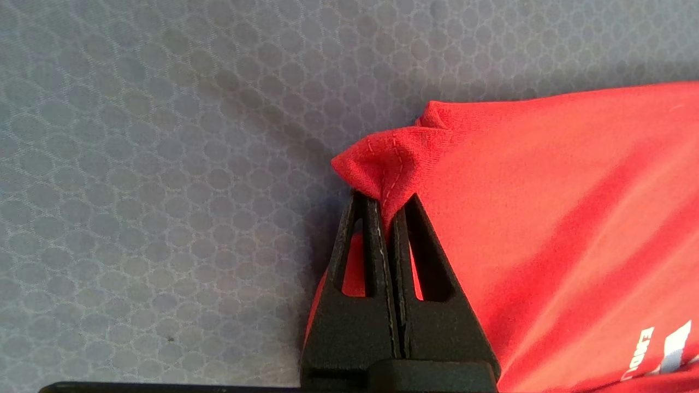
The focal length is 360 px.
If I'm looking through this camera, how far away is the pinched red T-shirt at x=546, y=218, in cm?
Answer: 15.0
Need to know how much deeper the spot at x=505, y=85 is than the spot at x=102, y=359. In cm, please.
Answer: 2.3
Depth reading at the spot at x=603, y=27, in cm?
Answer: 14.7
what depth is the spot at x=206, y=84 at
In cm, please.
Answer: 10.5
